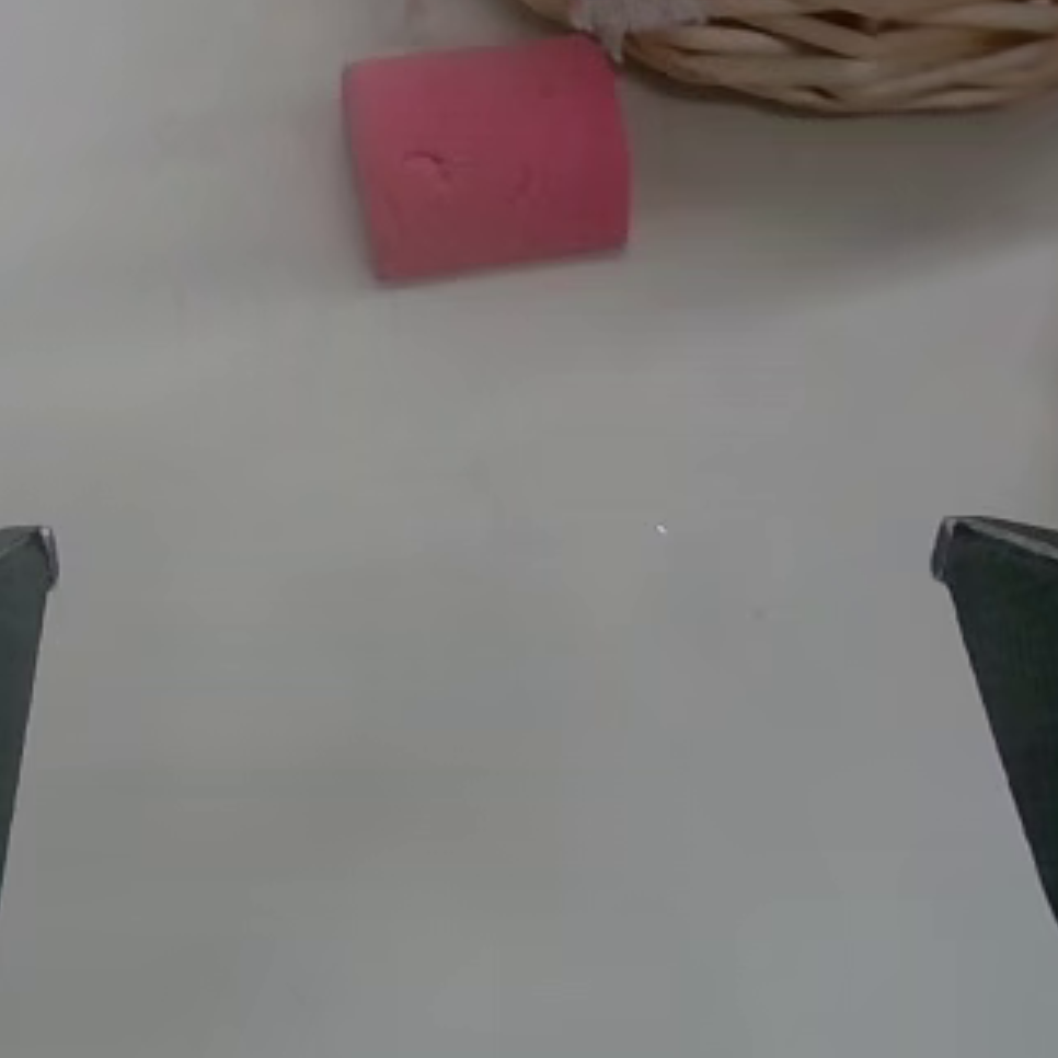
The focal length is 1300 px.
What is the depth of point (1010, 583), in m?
0.092
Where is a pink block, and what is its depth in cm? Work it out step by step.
Pixel: (487, 152)
Edges: (360, 175), (623, 136)
Size in the image = sqrt((623 - 360)^2 + (175 - 136)^2) = 266 px
True size ≈ 4.8 cm
Distance = focal length * true size / size in the image = 1300 * 4.8 / 266 = 23.5 cm
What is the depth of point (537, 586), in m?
0.203
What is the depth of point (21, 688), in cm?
9.4
